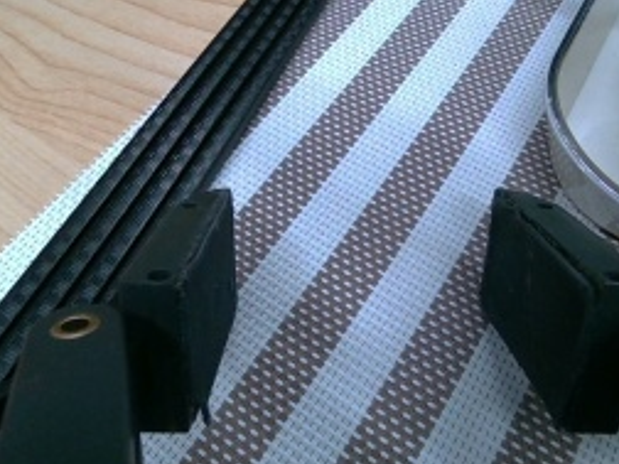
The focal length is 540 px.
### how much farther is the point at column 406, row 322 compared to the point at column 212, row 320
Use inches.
About 1.0 in.

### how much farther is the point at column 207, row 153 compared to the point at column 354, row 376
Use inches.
About 0.8 in.

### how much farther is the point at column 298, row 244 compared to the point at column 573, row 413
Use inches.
About 1.7 in.

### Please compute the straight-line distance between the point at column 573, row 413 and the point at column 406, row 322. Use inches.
About 1.5 in.

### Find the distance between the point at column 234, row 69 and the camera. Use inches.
About 5.3 in.

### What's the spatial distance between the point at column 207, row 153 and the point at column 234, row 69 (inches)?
About 1.0 in.

